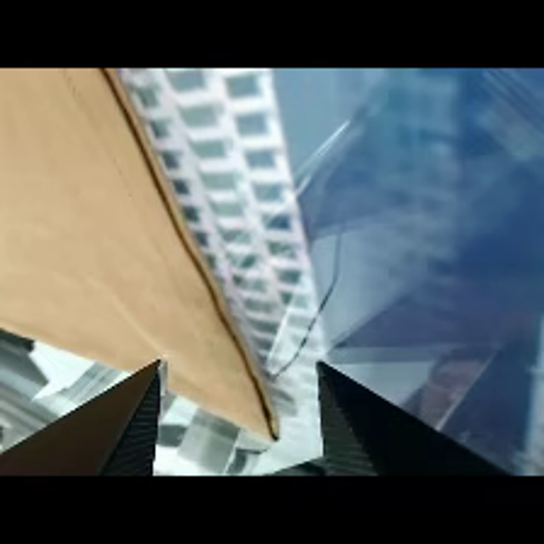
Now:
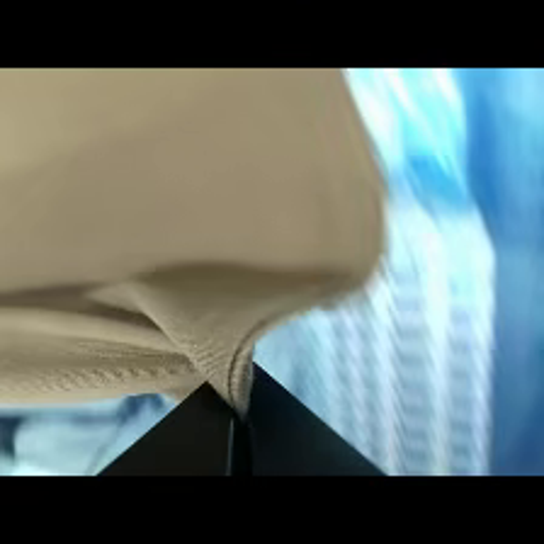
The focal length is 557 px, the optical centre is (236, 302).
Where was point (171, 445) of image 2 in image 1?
on the gripper
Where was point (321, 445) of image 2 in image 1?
on the gripper
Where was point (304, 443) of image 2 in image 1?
on the gripper
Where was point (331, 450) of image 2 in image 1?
on the gripper
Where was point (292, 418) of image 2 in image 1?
on the gripper
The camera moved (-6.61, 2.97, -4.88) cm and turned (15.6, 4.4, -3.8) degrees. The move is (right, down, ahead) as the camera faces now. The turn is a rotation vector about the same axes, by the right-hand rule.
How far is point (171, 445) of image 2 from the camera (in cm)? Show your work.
Same point in image 1: it moves with the camera, so can't triangulate
Depth by eye ≈ 13.2 cm
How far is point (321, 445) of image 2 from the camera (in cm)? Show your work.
Same point in image 1: it moves with the camera, so can't triangulate
Depth by eye ≈ 13.3 cm
